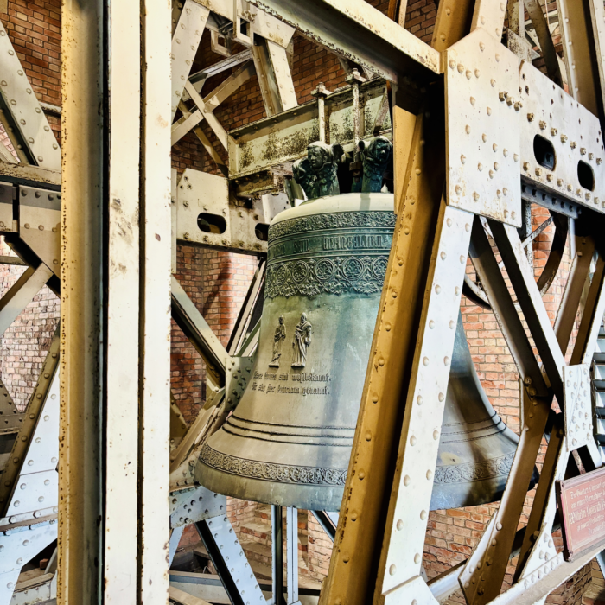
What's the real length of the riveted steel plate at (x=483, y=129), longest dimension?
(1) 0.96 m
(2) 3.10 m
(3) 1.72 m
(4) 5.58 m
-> 1
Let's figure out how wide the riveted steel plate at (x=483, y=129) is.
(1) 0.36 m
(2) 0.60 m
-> 1
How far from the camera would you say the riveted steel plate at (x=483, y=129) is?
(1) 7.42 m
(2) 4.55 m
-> 2
